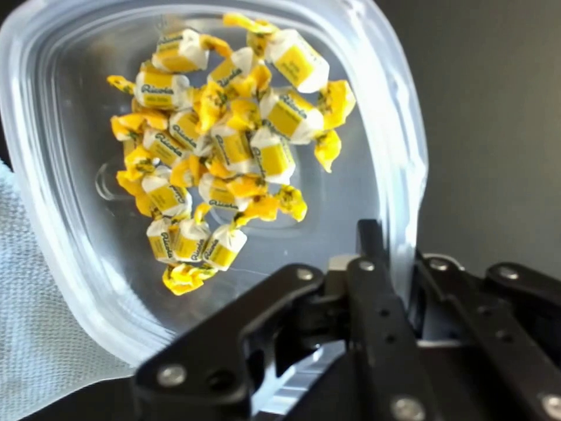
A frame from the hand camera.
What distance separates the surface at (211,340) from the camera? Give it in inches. 3.9 inches
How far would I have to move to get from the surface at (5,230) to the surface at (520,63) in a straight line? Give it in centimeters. 36.7 centimeters
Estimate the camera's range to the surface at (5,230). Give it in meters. 0.295 meters
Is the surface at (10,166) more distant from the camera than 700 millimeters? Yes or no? no
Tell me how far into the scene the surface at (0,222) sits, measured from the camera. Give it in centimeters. 29.2 centimeters
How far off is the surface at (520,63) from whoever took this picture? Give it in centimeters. 29.0 centimeters
